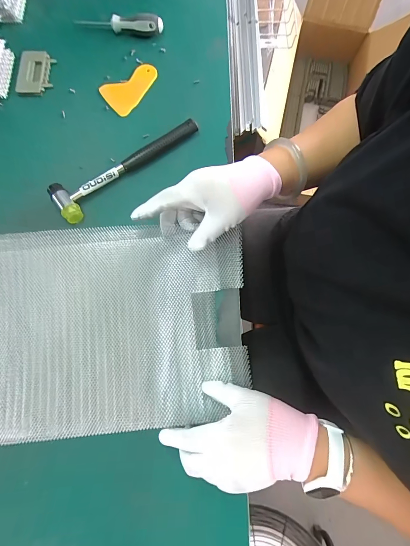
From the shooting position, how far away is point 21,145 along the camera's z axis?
44.4cm

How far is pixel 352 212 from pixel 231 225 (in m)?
0.131

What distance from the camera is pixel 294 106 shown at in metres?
1.148

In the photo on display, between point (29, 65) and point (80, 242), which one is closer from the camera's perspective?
point (80, 242)

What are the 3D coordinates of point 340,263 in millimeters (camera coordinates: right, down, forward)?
(127, -9, 267)

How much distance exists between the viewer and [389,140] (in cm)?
23.7

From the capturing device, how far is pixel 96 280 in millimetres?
378

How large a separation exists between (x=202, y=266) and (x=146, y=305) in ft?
0.303

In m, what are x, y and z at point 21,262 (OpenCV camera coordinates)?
(-0.235, -0.014, 0.364)

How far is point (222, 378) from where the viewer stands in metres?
0.365

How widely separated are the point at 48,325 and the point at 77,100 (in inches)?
14.26

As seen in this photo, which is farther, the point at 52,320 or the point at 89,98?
the point at 89,98

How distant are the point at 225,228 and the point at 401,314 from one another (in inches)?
7.65

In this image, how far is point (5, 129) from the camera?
17.57 inches

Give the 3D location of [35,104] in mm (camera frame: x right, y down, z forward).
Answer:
(-275, -274, 461)

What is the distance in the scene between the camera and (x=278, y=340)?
1.755ft

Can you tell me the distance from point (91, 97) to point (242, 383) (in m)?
0.502

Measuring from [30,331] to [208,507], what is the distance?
12.32 inches

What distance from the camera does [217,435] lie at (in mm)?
285

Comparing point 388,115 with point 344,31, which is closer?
point 388,115

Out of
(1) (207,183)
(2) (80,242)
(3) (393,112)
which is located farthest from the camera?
(2) (80,242)

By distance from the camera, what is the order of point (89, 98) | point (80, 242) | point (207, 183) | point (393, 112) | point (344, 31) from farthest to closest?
point (344, 31)
point (89, 98)
point (80, 242)
point (207, 183)
point (393, 112)

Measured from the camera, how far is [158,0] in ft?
1.859
